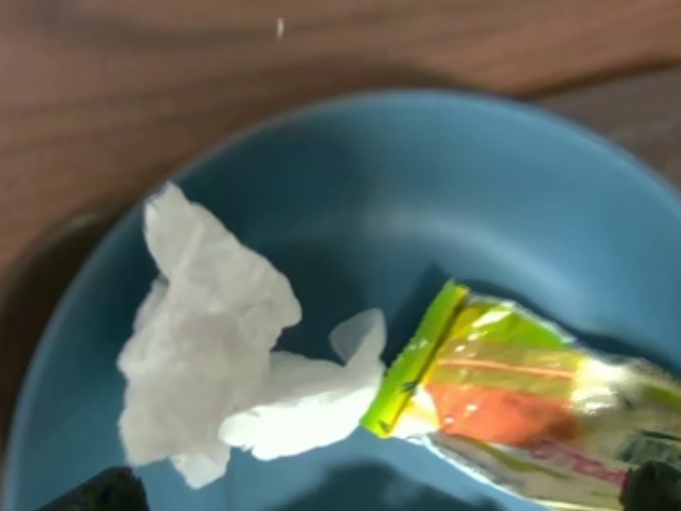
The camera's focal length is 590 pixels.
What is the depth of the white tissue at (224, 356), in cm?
13.1
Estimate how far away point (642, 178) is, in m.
0.166
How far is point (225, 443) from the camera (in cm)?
14.2
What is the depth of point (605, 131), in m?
0.221
